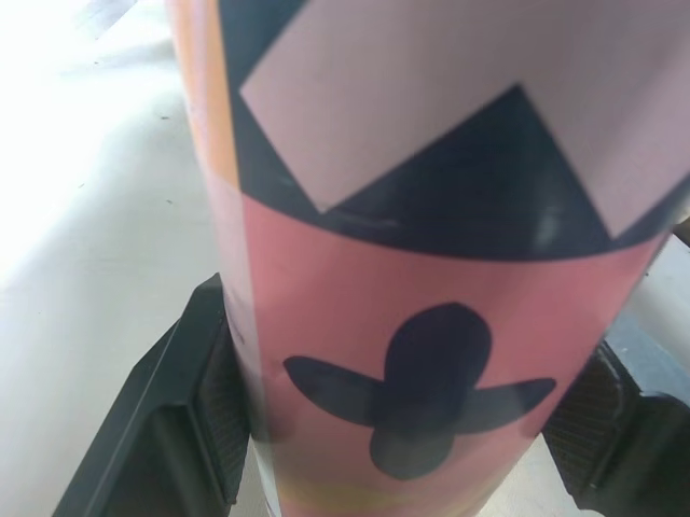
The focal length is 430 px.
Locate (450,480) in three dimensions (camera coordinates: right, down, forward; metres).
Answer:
(0.015, 0.033, 0.062)

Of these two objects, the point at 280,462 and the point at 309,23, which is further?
the point at 280,462

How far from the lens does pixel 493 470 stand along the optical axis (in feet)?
0.22

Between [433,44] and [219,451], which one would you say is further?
[219,451]

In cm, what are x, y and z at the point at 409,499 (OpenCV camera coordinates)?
(0.9, 3.7, 6.3)

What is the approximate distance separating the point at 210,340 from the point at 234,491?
25mm

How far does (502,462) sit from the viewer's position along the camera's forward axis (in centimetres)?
6.6

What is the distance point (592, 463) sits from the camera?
2.46 inches

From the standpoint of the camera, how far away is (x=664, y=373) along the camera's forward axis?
2.27 inches

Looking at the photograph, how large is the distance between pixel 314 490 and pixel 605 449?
44 mm

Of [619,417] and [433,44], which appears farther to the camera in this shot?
[619,417]

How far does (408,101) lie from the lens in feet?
0.13

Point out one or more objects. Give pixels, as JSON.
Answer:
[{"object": "pink wall", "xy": [431, 322]}]

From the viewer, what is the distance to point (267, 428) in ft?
0.21

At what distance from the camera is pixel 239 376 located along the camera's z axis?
67mm

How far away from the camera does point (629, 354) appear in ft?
0.20

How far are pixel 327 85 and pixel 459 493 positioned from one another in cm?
6.2
